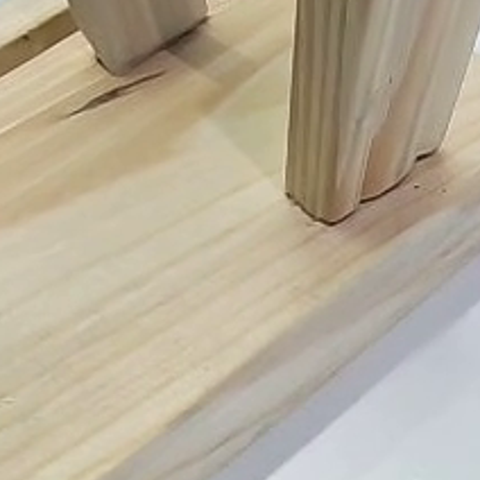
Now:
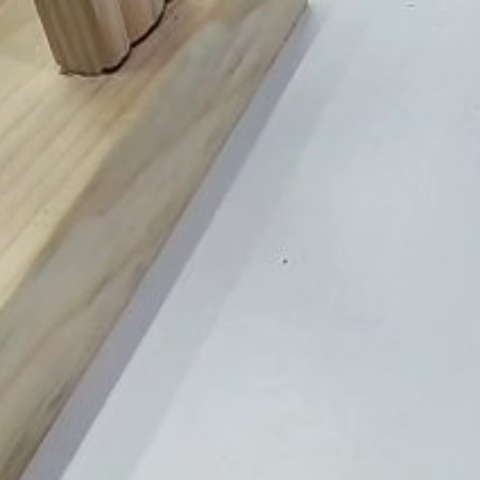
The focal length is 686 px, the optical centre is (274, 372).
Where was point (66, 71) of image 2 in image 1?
[290, 197]
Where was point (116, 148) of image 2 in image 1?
[296, 325]
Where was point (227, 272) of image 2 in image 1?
[347, 473]
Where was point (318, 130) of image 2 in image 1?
out of view
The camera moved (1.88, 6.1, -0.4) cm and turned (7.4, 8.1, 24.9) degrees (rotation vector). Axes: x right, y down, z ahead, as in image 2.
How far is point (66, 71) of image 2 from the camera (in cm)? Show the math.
Same point in image 1: (290, 197)
Lens distortion: small
Corrected for the turn = (290, 197) rotated by (-7.4, -8.1, -24.9) degrees = (140, 315)
Shift in y = 315 − 71 = 244 px
Pixels from centre = 315 − 372 = -57 px
Depth = (focal length × move down − pixels from centre × move ahead) ÷ shift = (686 × 6.1 − (-57) × (-0.4)) ÷ 244 = (4184.6 − 22.8) ÷ 244 = 4161.8 ÷ 244 = 17.1 cm
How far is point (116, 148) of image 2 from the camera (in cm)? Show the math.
Same point in image 1: (296, 325)
Lens distortion: small
Corrected for the turn = (296, 325) rotated by (-7.4, -8.1, -24.9) degrees = (199, 427)
Shift in y = 427 − 148 = 279 px
Pixels from centre = 427 − 372 = 55 px
Depth = (focal length × move down − pixels from centre × move ahead) ÷ shift = (686 × 6.1 − 55 × (-0.4)) ÷ 279 = (4184.6 − (-22)) ÷ 279 = 4206.6 ÷ 279 = 15.1 cm
